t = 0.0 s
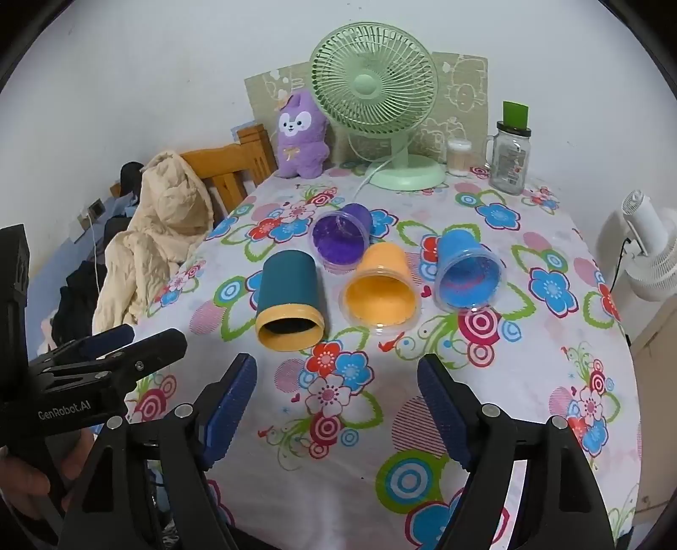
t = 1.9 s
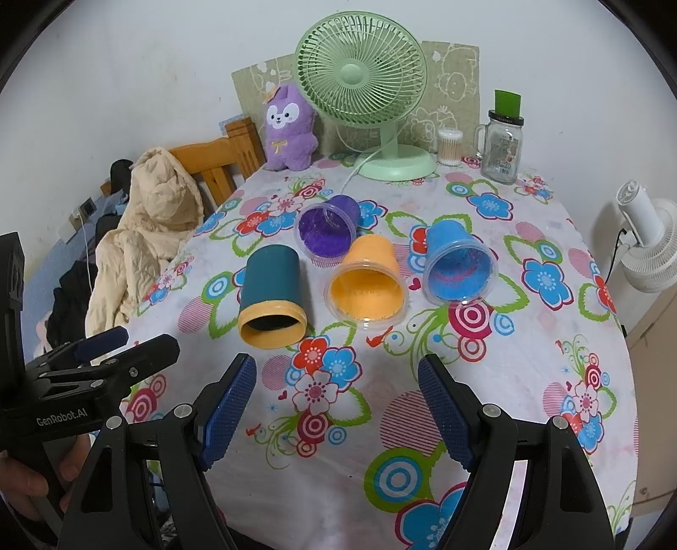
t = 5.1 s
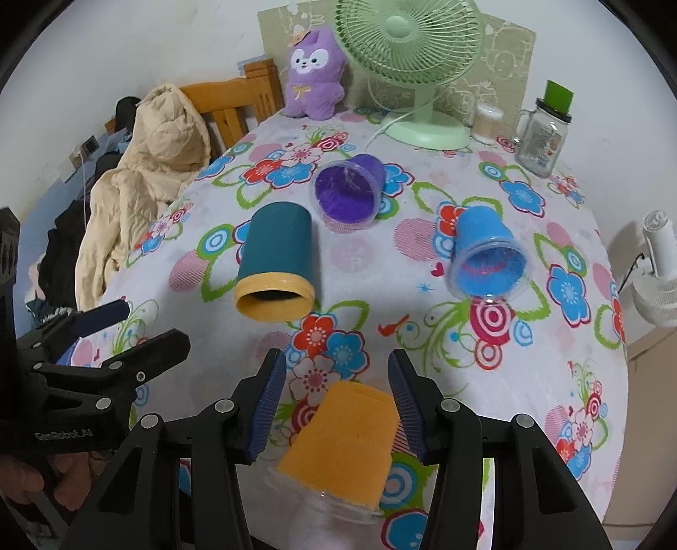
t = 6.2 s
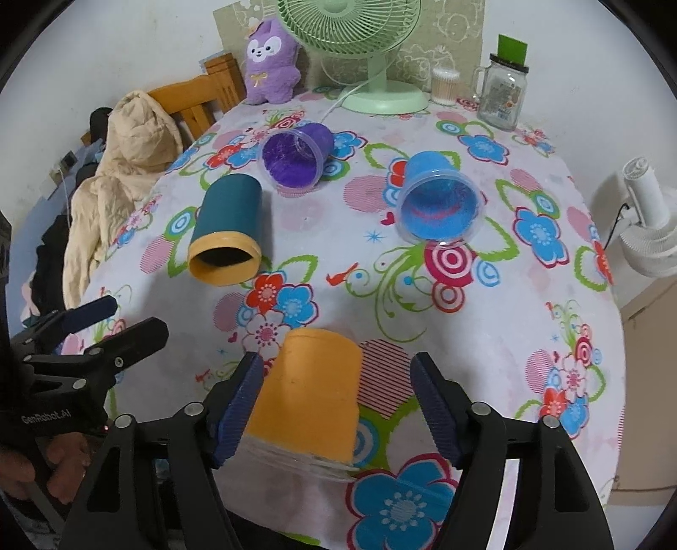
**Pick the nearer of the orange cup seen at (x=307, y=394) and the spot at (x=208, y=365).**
The orange cup seen at (x=307, y=394)

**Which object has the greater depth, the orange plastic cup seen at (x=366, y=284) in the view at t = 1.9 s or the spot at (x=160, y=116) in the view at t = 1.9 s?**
The spot at (x=160, y=116) in the view at t = 1.9 s

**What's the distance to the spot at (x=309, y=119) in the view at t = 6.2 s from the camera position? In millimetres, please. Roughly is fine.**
381mm

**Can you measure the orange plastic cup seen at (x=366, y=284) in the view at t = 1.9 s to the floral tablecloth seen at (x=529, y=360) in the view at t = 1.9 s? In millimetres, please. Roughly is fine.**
188mm

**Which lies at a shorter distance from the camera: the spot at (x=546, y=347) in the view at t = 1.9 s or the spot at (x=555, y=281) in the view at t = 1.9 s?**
The spot at (x=546, y=347) in the view at t = 1.9 s

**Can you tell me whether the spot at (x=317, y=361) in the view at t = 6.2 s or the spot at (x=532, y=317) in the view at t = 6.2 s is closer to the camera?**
The spot at (x=317, y=361) in the view at t = 6.2 s

